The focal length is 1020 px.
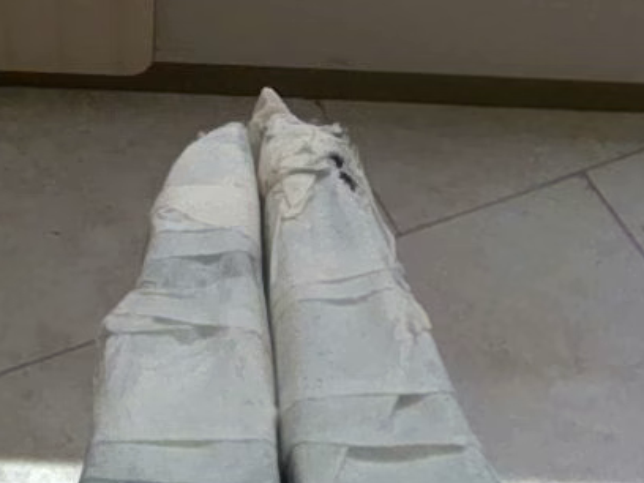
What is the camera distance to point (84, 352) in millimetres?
790

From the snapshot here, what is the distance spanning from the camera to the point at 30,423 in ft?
2.433

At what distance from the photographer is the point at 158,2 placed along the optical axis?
0.814 m

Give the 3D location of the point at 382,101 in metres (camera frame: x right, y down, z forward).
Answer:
(0.053, -0.132, 0.962)

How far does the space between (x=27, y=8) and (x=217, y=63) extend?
177 mm

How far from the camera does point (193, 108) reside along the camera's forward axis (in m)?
0.932

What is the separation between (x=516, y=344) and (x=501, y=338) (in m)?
0.013

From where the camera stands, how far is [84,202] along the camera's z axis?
0.856 m

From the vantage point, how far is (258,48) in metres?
0.881

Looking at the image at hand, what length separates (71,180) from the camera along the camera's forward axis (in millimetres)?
866

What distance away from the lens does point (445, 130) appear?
95.6 cm

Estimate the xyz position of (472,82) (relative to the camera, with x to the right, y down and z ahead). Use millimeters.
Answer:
(133, -146, 943)

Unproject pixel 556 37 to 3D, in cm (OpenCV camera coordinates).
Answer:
(19.6, -17.6, 89.1)

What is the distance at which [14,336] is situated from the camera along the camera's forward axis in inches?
30.60
